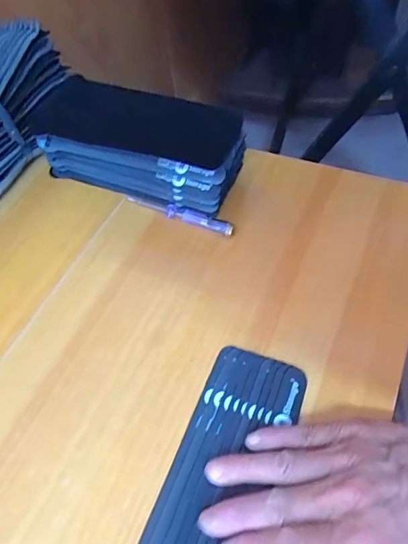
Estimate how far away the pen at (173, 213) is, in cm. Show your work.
Edges: (125, 196), (234, 230)
True size across the line of sight: about 11.0 cm
Size in pixels = sqrt((234 - 125)^2 + (230 - 196)^2) = 114 px
Focal length: about 430 px
Depth = focal length * true size / size in pixels = 430 * 11.0 / 114 = 41.5 cm
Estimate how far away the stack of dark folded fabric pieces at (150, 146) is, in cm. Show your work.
Edges: (30, 114), (239, 168)
True size across the line of sight: about 21.1 cm
Size in pixels = sqrt((239 - 30)^2 + (168 - 114)^2) = 216 px
Depth = focal length * true size / size in pixels = 430 * 21.1 / 216 = 42.0 cm
